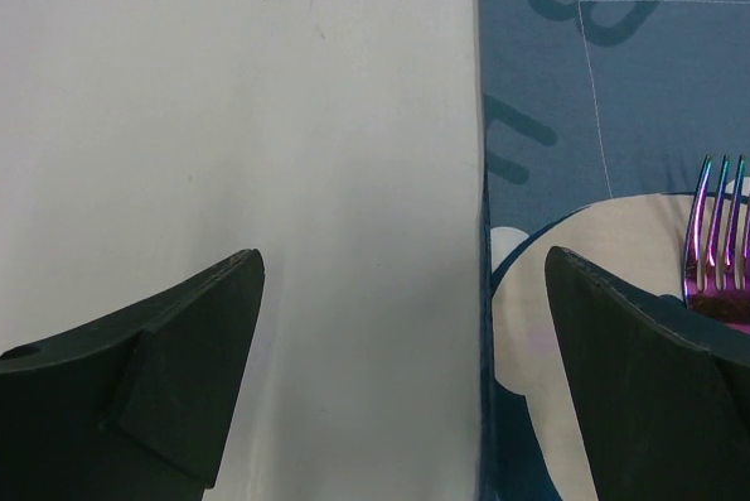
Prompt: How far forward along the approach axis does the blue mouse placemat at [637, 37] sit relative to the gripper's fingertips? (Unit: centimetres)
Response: 11.8 centimetres.

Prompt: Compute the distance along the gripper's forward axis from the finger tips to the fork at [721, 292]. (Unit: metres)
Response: 0.008 metres.

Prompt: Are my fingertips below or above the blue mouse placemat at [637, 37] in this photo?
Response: Below.

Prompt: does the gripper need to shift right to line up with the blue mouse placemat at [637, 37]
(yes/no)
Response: Yes.

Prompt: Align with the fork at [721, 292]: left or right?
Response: Right.

